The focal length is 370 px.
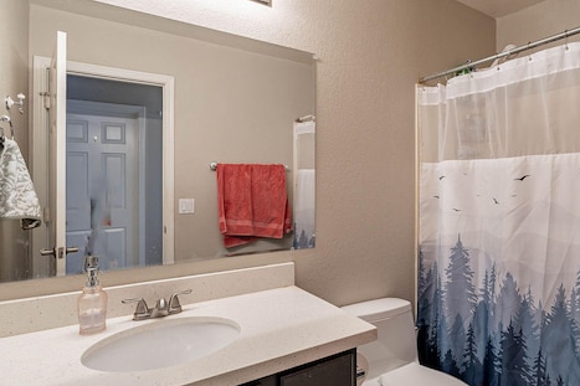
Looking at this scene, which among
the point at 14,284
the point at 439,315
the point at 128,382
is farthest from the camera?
the point at 439,315

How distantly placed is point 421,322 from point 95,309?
64.0 inches

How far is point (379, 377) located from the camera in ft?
5.34

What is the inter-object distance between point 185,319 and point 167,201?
0.43 metres

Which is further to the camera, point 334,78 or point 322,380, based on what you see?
point 334,78

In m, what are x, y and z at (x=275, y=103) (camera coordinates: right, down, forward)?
(-0.06, -0.38, 1.57)

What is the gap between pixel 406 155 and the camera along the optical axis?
195 cm

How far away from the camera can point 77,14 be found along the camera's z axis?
1254mm

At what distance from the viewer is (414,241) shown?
6.56 feet

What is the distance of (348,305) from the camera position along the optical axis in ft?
5.80

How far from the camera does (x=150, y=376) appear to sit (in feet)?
2.90

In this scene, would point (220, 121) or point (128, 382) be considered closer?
point (128, 382)

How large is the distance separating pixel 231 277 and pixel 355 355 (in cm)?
58

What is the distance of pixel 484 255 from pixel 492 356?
48 centimetres

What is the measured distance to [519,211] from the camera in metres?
1.50

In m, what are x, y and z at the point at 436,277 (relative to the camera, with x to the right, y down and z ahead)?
(0.80, 0.46, 1.92)

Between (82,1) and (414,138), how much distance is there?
1.57 meters

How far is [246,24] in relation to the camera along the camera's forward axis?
1508mm

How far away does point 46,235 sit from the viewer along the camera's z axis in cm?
124

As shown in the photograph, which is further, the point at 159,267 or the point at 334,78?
the point at 334,78

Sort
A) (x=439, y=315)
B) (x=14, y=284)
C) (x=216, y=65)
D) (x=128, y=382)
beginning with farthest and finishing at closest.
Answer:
(x=439, y=315)
(x=216, y=65)
(x=14, y=284)
(x=128, y=382)

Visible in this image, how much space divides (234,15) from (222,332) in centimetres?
119

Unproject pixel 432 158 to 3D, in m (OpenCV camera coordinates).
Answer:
(0.78, -0.19, 1.92)
